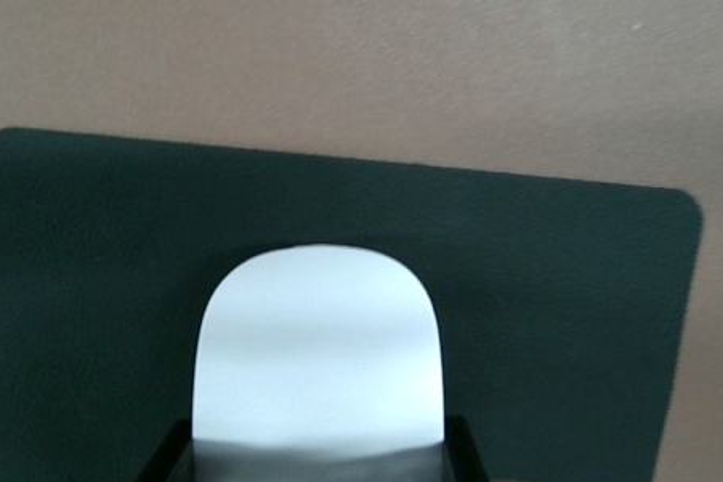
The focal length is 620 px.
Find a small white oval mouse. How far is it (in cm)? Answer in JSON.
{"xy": [318, 405], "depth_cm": 15.0}
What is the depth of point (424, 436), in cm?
14.9
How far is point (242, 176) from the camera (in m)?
0.170
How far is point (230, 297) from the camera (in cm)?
15.4
